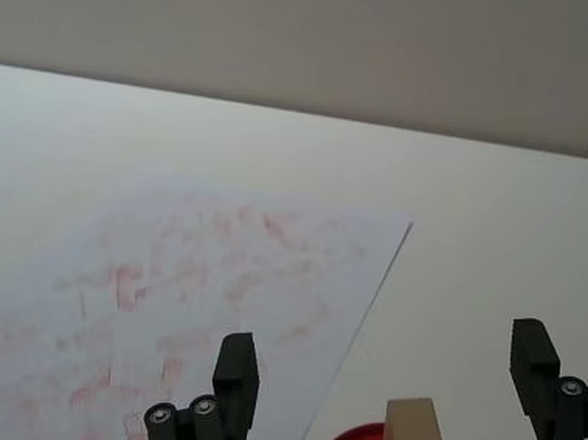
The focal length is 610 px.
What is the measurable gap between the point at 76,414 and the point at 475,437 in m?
0.18

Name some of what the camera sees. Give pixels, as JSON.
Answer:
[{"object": "stamp", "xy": [411, 434]}]

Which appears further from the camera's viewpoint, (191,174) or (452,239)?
(191,174)

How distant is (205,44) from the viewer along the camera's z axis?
578mm

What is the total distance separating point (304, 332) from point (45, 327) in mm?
136

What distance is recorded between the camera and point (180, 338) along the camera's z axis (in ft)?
1.08

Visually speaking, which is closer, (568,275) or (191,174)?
(568,275)

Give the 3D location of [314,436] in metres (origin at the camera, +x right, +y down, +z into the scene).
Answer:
(0.010, 0.095, 0.275)

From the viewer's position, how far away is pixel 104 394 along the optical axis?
0.30 metres

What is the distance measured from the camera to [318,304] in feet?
1.13

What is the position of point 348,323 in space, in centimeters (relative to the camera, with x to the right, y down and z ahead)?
(3.0, 5.6, 33.2)

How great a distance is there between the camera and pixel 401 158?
47.8cm

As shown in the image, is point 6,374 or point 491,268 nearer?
point 6,374

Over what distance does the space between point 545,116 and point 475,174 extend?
0.10m

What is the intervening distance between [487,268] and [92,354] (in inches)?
8.85

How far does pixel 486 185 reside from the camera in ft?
1.45

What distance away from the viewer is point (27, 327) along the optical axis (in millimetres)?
341

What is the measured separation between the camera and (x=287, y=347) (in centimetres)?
31.9
